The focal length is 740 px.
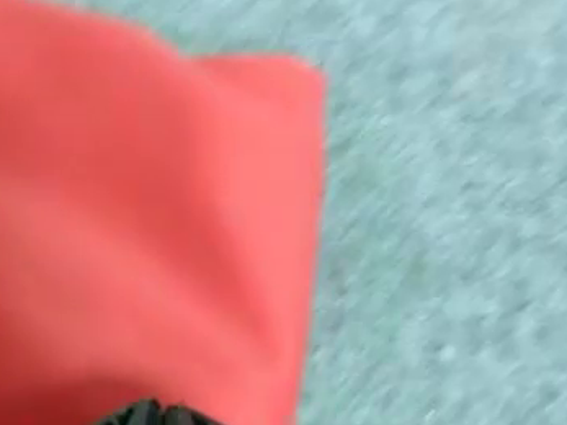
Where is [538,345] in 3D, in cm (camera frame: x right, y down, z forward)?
(7.0, 3.7, 20.7)

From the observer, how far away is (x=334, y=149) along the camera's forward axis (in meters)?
0.236

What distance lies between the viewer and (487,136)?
0.789ft

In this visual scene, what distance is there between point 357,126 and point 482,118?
0.131 ft

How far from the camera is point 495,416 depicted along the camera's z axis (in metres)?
0.196

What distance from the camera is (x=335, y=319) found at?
0.207m

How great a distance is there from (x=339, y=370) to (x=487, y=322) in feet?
0.145

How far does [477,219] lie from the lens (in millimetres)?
225

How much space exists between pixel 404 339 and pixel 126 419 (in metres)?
0.104

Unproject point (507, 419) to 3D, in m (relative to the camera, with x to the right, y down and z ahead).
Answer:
(0.059, 0.054, 0.196)

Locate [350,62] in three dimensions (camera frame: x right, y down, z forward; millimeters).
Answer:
(22, -49, 254)

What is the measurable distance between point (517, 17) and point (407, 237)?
96 millimetres

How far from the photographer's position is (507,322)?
0.687 feet

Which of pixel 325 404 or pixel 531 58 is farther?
pixel 531 58

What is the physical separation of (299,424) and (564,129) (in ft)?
0.416

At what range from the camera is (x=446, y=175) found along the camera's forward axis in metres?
0.233

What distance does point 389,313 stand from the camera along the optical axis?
209 millimetres

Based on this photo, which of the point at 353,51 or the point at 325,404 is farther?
the point at 353,51

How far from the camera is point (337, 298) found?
8.27 inches

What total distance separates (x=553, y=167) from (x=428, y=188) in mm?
39
